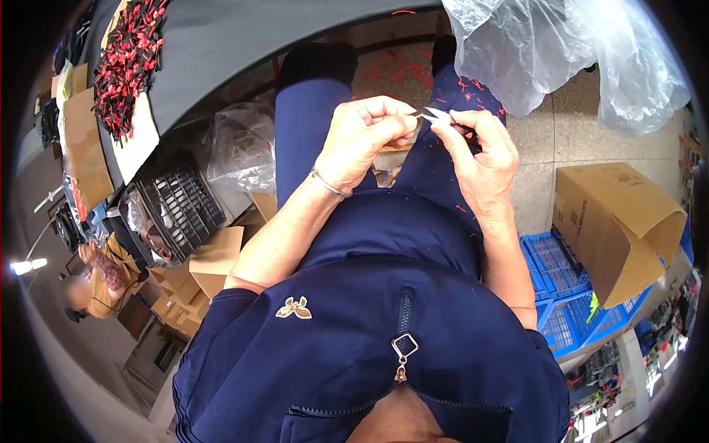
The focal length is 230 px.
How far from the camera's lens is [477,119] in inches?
7.18

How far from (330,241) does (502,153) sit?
0.226m

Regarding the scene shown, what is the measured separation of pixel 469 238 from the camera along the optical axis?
1.052 ft

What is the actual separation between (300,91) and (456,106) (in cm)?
23.4

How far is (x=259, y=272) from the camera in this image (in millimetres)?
272

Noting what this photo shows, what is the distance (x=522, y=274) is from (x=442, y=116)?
0.782 ft

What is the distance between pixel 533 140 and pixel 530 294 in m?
0.882

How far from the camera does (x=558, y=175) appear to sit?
2.620 feet

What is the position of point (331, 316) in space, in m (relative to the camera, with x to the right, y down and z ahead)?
(-0.024, 0.076, 0.165)

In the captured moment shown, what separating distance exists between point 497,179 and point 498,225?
62 mm

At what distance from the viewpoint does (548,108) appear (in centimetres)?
67.2

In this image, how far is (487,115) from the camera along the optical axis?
17.6cm

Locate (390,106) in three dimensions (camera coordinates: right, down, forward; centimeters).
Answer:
(2.9, -11.6, 21.4)

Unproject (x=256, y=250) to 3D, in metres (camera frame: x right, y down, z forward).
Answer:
(-0.136, 0.043, 0.269)

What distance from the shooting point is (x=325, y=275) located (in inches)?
7.71

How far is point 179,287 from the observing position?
131.4cm

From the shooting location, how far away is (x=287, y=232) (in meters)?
0.252
